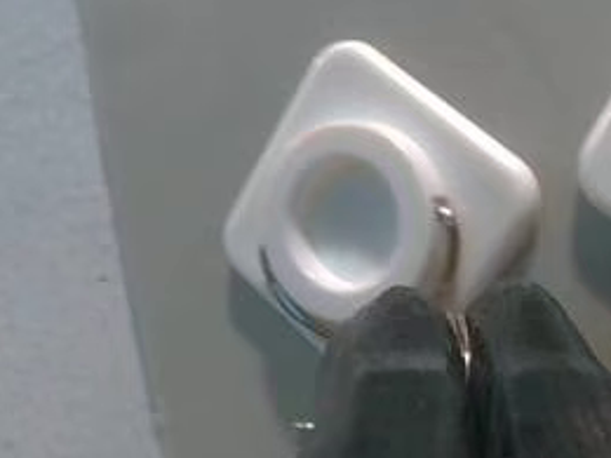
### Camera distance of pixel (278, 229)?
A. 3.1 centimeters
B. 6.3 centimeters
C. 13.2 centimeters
C.

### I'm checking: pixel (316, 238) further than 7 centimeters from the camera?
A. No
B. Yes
B.

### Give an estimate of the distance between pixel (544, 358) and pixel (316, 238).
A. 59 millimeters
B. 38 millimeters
A.

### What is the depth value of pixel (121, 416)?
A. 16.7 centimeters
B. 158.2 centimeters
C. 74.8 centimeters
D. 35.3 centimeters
A.

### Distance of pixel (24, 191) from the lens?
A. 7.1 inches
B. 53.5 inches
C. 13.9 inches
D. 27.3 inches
A.

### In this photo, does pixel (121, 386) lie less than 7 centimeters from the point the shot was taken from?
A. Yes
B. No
B.

